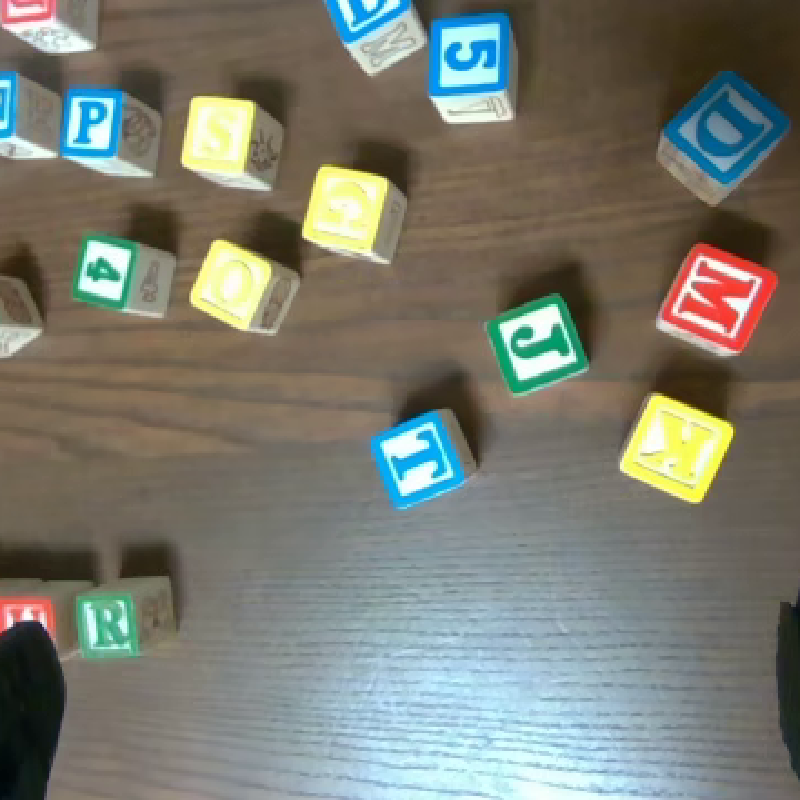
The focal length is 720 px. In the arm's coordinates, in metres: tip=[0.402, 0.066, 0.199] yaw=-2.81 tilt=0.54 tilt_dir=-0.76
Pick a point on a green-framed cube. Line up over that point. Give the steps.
Green-framed cube: pixel (543, 356)
Where the gripper would land: (535, 505)
Offset right in the picture ≈ 0.006 m
Offset up in the picture ≈ 0.057 m
Picture right, in the arm's axes = (cos(yaw), sin(yaw)) = (cos(-2.81), sin(-2.81)) = (-0.946, -0.326)
Picture up, in the arm's axes = (-sin(yaw), cos(yaw)) = (0.326, -0.946)
Move = offset right * picture right + offset up * picture up = 0.006 * (-0.946, -0.326) + 0.057 * (0.326, -0.946) = (0.013, -0.056) m
Target = tip + move = (0.402, 0.066) + (0.013, -0.056) = (0.415, 0.010) m
Distance to move = sqrt(0.013^2 + (-0.056)^2) = 0.057 m
Lined up already (within 0.02 m)? 0.057 >= 0.02, so no
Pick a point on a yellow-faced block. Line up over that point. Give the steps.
Yellow-faced block: pixel (681, 436)
Where the gripper would land: (535, 505)
Offset right in the picture ≈ 0.053 m
Offset up in the picture ≈ 0.028 m
Picture right, in the arm's axes = (cos(yaw), sin(yaw)) = (cos(-2.81), sin(-2.81)) = (-0.946, -0.326)
Picture up, in the arm's axes = (-sin(yaw), cos(yaw)) = (0.326, -0.946)
Move = offset right * picture right + offset up * picture up = 0.053 * (-0.946, -0.326) + 0.028 * (0.326, -0.946) = (-0.041, -0.044) m
Target = tip + move = (0.402, 0.066) + (-0.041, -0.044) = (0.361, 0.022) m
Distance to move = sqrt((-0.041)^2 + (-0.044)^2) = 0.060 m
Lined up already (within 0.02 m)? 0.060 >= 0.02, so no
